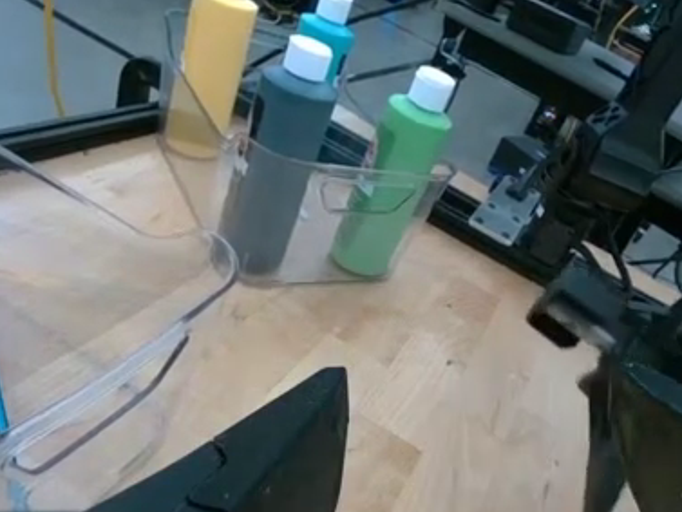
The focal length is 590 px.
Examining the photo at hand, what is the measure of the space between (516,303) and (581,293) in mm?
260

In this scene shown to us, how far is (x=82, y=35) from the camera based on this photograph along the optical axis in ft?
9.566

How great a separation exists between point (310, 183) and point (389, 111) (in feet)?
0.268

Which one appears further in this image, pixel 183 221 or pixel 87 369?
pixel 183 221

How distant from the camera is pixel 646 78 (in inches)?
18.49

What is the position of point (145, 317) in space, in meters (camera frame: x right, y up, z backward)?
(-0.115, -0.037, -0.367)

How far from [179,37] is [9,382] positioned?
0.310m

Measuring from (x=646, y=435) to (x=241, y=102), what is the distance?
55.4cm

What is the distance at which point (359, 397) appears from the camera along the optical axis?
36.4 cm

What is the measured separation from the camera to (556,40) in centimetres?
90.6

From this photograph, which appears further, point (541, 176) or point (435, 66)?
point (435, 66)

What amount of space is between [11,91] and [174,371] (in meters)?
2.315

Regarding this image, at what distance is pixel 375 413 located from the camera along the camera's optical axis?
1.170 feet

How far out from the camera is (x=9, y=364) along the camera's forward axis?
31.0 cm

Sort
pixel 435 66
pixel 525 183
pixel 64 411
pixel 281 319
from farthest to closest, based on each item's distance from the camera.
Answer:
pixel 435 66 > pixel 525 183 > pixel 281 319 > pixel 64 411

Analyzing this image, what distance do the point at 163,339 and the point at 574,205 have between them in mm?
450

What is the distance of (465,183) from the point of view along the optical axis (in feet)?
2.279

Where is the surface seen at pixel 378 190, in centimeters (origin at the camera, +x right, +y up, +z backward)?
(2.8, 4.5, -40.8)

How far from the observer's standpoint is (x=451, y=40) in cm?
98.7

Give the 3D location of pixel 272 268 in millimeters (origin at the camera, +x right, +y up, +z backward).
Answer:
(-47, -9, -424)

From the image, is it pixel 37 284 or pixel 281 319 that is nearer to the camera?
pixel 37 284

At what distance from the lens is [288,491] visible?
7.4cm

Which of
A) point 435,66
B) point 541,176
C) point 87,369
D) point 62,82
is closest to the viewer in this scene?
point 87,369
